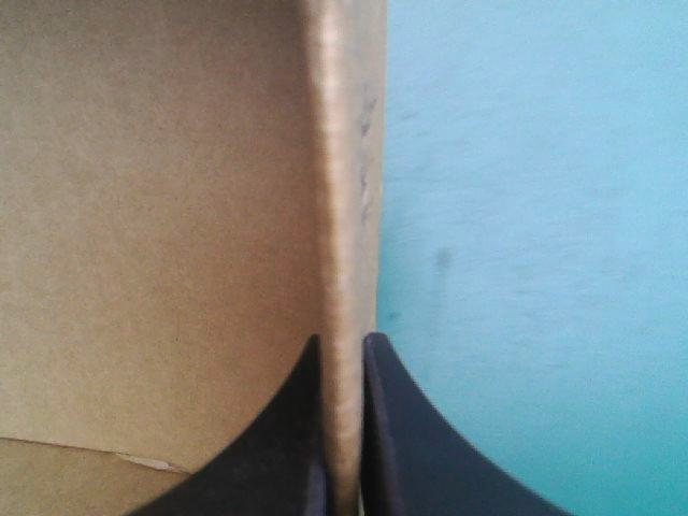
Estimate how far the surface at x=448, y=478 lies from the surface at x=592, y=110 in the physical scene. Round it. 10 inches
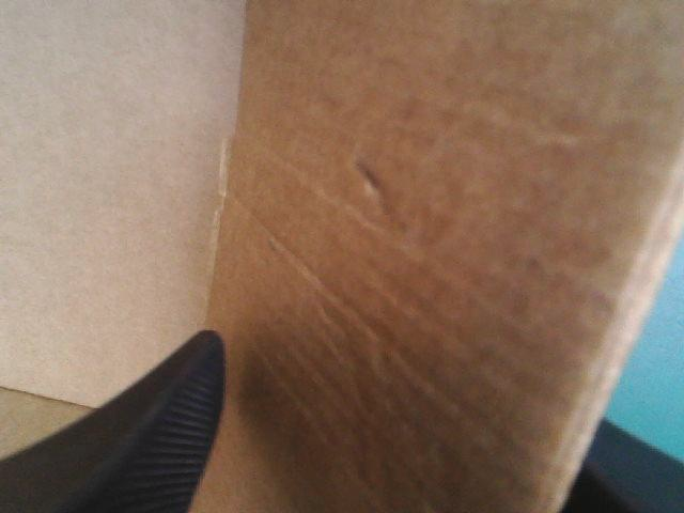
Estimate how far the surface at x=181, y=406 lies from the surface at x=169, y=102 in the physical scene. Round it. 4 inches
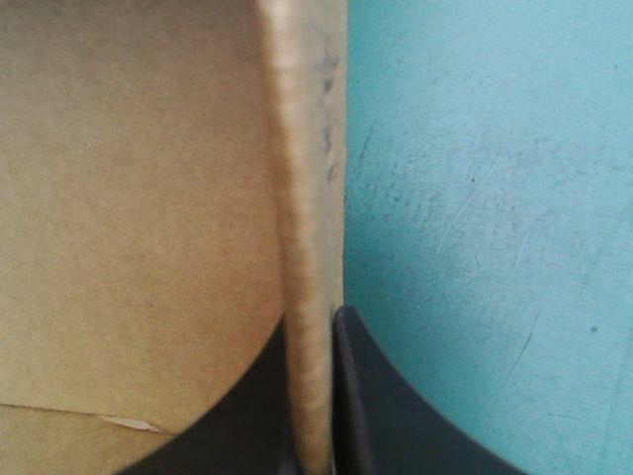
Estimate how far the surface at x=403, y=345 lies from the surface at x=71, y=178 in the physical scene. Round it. 9 inches
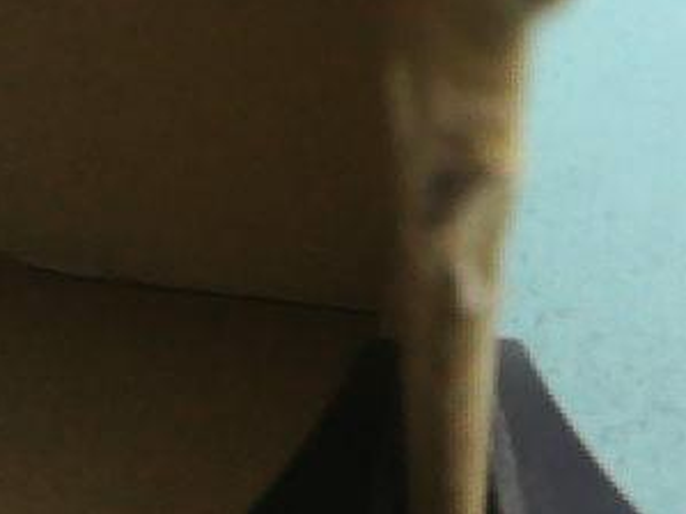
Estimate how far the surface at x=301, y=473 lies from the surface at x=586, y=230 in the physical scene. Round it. 8 inches
